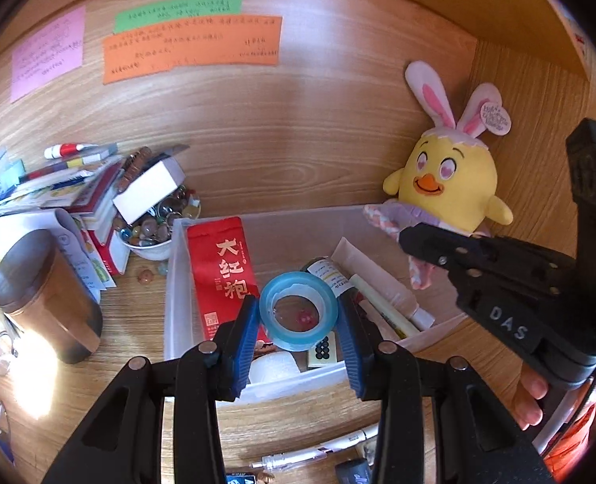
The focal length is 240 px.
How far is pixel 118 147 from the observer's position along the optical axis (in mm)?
226

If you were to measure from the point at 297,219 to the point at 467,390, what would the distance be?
0.705 ft

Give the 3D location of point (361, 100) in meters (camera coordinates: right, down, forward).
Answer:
(0.085, -0.190, 0.279)

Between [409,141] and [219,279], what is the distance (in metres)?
0.345

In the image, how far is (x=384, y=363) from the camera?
0.234ft

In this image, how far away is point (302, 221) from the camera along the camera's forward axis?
0.825 feet

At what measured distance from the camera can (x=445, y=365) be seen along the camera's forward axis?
0.066 metres

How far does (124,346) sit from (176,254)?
0.122 m

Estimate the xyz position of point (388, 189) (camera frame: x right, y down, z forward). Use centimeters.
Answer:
(14.5, -8.4, 36.7)

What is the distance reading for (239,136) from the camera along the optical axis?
275 mm

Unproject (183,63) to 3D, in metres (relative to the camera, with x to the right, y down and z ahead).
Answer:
(-0.126, -0.197, 0.191)

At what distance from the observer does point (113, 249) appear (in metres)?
0.214

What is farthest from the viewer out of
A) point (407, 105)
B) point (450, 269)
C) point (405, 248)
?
point (407, 105)

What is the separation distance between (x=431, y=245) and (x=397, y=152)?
0.890 feet

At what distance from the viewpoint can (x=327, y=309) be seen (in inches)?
4.55

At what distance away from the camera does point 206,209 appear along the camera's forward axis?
0.325 meters

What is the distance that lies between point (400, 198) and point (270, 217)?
0.204 meters

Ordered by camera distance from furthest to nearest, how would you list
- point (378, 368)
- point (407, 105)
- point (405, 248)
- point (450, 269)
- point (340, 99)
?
1. point (407, 105)
2. point (340, 99)
3. point (405, 248)
4. point (450, 269)
5. point (378, 368)

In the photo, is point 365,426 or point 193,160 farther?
point 193,160

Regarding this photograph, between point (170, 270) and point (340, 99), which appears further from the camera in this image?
point (340, 99)

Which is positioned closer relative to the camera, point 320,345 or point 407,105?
point 320,345

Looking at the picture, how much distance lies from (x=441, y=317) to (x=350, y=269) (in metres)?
0.127

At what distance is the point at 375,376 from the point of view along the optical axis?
0.069 m
